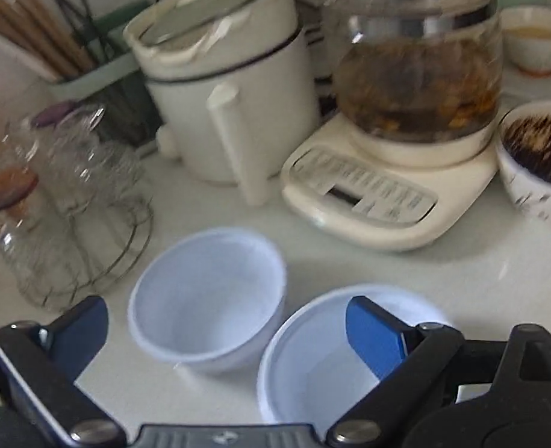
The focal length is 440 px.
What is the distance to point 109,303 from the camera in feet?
1.28

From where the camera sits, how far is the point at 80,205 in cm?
37.7

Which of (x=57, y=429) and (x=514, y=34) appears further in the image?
(x=514, y=34)

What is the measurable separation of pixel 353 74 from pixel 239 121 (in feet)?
0.33

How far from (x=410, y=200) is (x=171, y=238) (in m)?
0.23

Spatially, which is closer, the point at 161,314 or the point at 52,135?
the point at 161,314

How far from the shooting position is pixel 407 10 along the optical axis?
27.9cm

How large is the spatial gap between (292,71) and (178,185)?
18.5cm

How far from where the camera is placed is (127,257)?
425 millimetres

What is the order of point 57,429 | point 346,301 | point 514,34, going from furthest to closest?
1. point 514,34
2. point 346,301
3. point 57,429

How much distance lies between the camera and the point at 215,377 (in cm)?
31.5

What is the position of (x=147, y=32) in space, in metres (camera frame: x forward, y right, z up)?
(0.385, -0.120, 0.182)

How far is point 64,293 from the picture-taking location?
1.330ft

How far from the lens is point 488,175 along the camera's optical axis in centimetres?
34.9

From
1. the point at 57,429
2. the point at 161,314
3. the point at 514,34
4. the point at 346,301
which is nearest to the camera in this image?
the point at 57,429

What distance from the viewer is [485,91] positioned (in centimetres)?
31.9

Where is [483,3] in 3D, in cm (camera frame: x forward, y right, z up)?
(27.3, 15.7, 15.6)

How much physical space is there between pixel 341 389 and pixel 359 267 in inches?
4.23

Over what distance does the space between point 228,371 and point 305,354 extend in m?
0.07

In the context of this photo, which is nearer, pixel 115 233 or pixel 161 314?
pixel 161 314

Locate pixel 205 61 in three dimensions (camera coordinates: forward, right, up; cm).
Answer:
(36.5, -5.9, 14.1)

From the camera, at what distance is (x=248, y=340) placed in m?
0.28

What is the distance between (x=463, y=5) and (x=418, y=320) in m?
0.22
